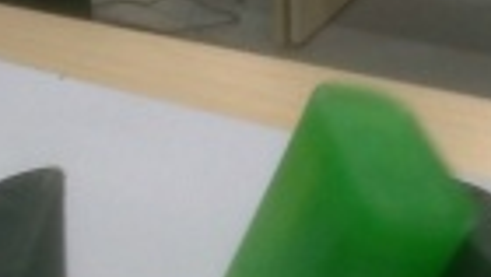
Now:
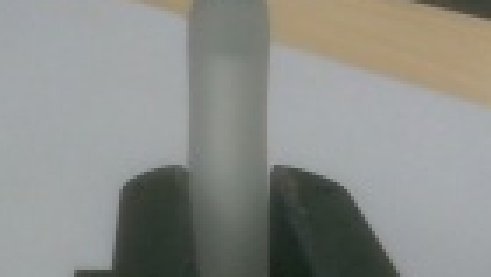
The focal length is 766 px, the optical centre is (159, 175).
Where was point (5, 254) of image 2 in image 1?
out of view
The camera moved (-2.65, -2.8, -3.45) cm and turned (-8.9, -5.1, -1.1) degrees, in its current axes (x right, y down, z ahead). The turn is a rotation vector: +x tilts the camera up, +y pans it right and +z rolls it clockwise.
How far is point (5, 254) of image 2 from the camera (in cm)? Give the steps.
In image 1: out of view, so can't triangulate
Depth ≈ 34.4 cm
